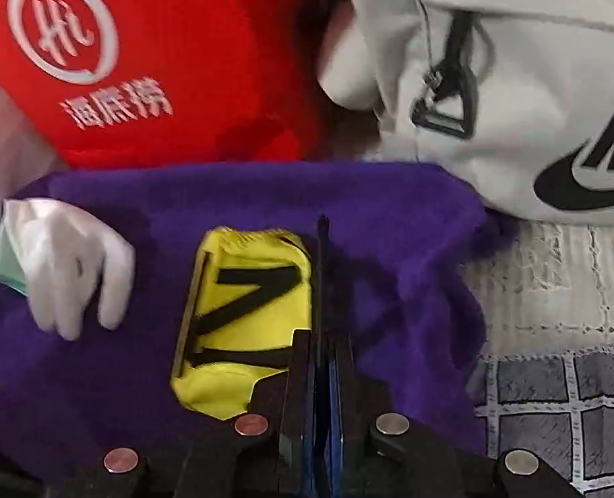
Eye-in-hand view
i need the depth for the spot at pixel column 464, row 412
approximately 15.0cm
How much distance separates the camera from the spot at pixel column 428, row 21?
approximately 16.4cm
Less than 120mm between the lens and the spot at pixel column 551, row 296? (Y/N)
N
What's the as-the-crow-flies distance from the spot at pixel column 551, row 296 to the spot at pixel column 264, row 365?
approximately 15.1cm
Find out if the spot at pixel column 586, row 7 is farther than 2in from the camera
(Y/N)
Y
